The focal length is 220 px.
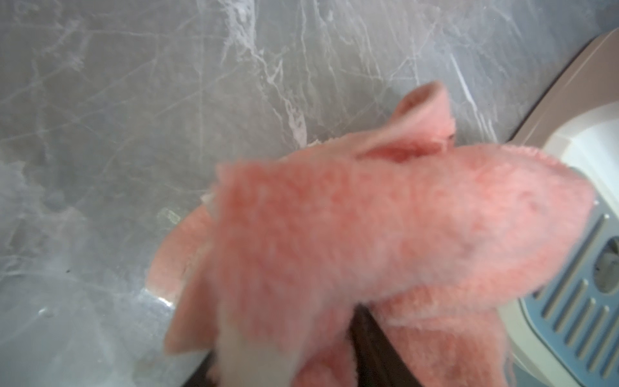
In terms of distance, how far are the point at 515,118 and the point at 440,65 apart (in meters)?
0.056

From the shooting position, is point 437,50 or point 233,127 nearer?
point 233,127

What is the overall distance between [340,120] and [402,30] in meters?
0.059

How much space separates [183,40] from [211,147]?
4.6 centimetres

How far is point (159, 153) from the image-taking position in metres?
0.094

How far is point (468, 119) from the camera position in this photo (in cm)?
12.3

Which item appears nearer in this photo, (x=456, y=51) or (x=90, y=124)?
(x=90, y=124)

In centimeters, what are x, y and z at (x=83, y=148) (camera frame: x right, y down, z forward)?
(-9.0, -1.6, 8.9)

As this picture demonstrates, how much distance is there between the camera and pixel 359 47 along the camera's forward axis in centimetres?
11.2

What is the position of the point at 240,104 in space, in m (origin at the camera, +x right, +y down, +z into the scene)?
(-0.029, -0.036, 0.100)

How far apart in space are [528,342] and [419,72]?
0.141m

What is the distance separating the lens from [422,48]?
0.118 m

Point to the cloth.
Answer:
[368, 217]

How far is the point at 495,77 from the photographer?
12.7 cm

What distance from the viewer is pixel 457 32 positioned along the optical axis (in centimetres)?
12.3

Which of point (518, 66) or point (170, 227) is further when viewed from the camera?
point (518, 66)

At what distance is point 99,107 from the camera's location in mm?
90

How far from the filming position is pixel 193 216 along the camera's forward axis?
94mm
